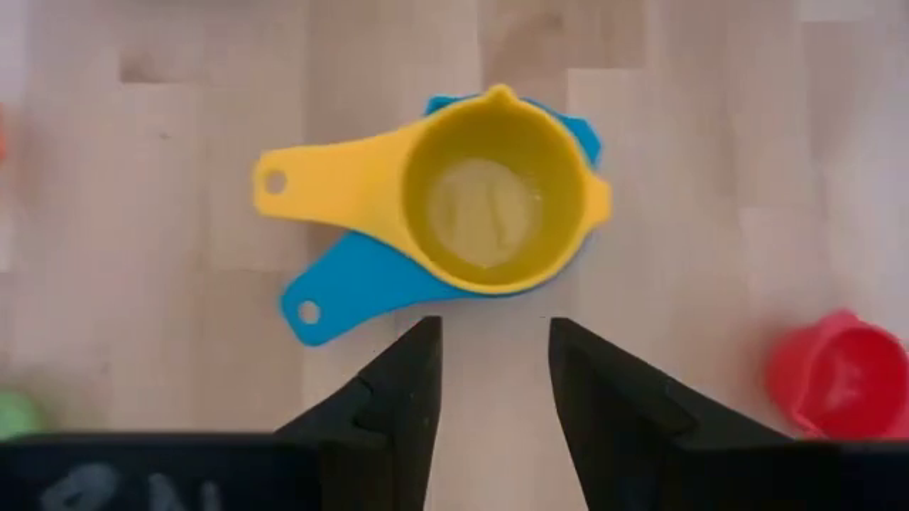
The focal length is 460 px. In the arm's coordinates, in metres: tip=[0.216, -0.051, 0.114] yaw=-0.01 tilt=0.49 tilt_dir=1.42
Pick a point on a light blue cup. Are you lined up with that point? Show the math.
Light blue cup: at (341, 286)
Going straight down, the gripper lands at: (457, 324)
Offset right in the picture ≈ -0.052 m
Offset up in the picture ≈ 0.016 m
Picture right, in the arm's axes = (cos(yaw), sin(yaw)) = (cos(-0.01), sin(-0.01)) = (1.000, -0.010)
Picture up, in the arm's axes = (-sin(yaw), cos(yaw)) = (0.010, 1.000)
Move = offset right × picture right + offset up × picture up = -0.052 × (1.000, -0.010) + 0.016 × (0.010, 1.000) = (-0.052, 0.017) m
Target = tip + move = (0.216, -0.051) + (-0.052, 0.017) = (0.164, -0.034) m
Distance to move = √((-0.052)² + 0.017²) = 0.055 m
Lined up (within 0.02 m)? 0.055 ≥ 0.02, so no
